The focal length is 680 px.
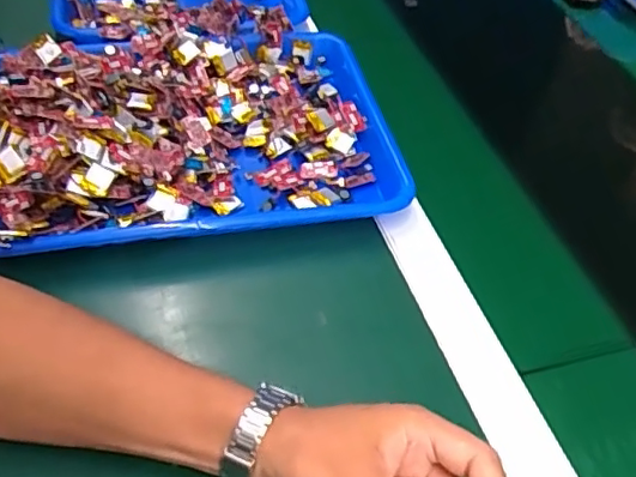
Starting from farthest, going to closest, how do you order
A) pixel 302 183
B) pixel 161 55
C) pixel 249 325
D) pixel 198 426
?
pixel 161 55, pixel 302 183, pixel 249 325, pixel 198 426

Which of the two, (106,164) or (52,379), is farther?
(106,164)

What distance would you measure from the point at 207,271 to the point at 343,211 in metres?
0.11

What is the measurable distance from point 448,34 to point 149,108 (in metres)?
0.73

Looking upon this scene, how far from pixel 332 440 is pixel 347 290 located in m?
0.17

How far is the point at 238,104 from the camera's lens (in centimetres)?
58.9

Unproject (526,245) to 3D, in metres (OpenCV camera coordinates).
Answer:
(0.167, 0.006, 0.556)

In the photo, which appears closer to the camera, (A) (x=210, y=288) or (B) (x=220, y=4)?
(A) (x=210, y=288)

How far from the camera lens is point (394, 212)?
0.52 m

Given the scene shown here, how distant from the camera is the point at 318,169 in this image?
0.55 m

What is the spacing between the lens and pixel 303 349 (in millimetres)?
452

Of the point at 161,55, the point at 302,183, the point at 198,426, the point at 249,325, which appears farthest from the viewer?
the point at 161,55

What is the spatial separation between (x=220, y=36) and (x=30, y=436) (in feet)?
1.32

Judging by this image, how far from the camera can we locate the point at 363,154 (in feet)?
1.86

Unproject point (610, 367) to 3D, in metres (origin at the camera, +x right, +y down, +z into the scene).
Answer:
(0.196, 0.087, 0.463)

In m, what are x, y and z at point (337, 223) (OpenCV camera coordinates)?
(0.015, -0.011, 0.527)

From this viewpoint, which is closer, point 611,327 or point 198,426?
point 198,426

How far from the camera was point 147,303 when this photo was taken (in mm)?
464

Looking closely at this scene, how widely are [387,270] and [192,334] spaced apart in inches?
5.81

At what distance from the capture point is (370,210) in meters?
0.51

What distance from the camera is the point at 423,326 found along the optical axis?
1.517ft

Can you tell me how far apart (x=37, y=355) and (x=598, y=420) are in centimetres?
34.2

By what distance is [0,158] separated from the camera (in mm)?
495
